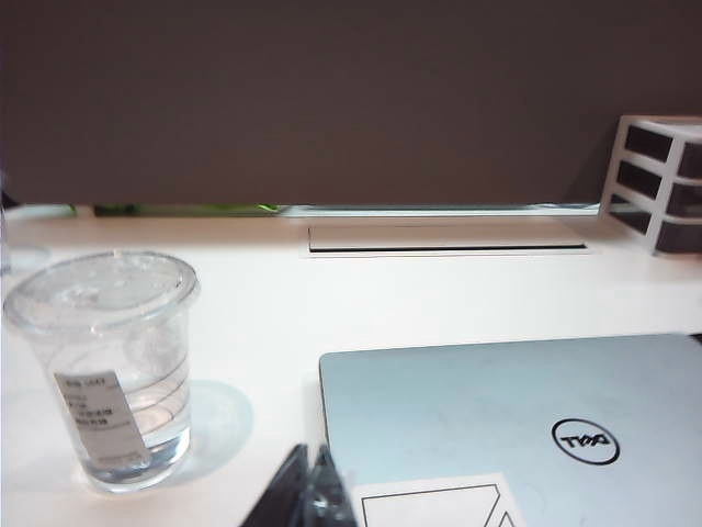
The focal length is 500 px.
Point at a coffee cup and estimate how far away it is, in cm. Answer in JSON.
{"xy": [104, 368], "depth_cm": 24.9}
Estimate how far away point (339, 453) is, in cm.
29.7
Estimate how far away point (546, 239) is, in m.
0.690
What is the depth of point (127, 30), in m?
0.612
